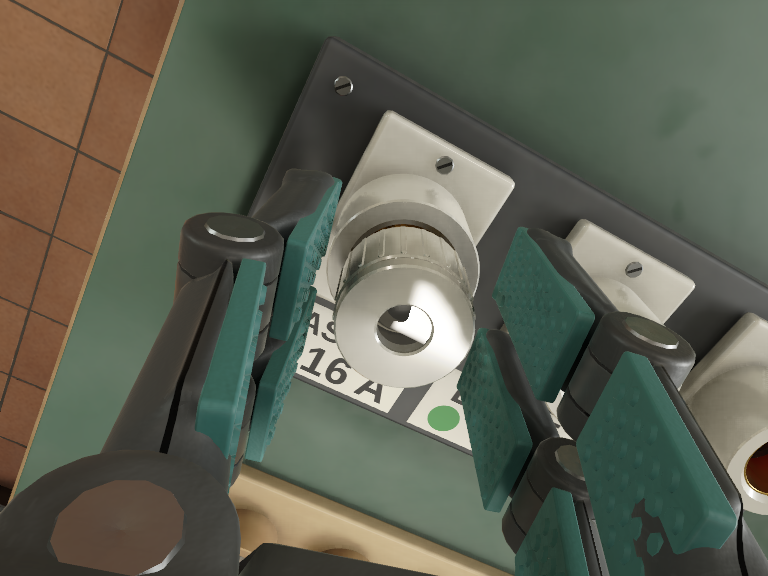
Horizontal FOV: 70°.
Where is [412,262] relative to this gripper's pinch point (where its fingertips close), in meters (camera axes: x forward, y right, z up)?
(-0.008, 0.001, 0.014)

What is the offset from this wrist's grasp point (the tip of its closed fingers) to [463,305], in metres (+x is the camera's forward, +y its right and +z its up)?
(-0.005, 0.013, 0.004)

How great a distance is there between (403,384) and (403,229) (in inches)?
1.53

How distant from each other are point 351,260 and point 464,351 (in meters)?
0.04

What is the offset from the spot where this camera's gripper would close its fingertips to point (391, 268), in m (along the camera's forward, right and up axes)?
(-0.009, -0.003, 0.012)

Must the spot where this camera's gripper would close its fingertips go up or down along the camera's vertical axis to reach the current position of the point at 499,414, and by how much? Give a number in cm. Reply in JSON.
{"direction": "down", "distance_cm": 2.0}

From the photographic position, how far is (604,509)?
7.5 centimetres

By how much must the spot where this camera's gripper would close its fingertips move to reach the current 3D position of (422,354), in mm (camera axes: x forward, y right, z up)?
(0, 4, -8)

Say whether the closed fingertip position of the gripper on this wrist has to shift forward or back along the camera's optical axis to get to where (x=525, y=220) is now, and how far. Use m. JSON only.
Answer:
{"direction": "forward", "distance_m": 0.059}

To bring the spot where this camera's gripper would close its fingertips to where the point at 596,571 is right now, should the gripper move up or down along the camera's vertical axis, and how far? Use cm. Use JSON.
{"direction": "down", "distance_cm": 3.6}

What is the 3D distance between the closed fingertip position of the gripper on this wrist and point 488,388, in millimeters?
26

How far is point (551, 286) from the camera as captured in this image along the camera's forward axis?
0.11 meters

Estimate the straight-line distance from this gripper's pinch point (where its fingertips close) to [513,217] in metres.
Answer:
0.08

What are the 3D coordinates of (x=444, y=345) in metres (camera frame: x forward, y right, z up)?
(0.128, 0.014, -0.014)

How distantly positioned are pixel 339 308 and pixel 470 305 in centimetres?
3.0

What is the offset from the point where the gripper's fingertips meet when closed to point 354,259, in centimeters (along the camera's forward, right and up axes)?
(0.6, -1.2, 1.5)

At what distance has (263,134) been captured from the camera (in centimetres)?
19.8

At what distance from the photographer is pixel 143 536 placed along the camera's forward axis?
36 millimetres

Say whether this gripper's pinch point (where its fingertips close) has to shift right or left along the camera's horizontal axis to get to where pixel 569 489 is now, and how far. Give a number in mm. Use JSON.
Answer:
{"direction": "right", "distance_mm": 29}

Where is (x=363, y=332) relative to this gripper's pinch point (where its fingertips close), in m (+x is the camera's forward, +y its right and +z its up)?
(-0.002, -0.010, -0.002)
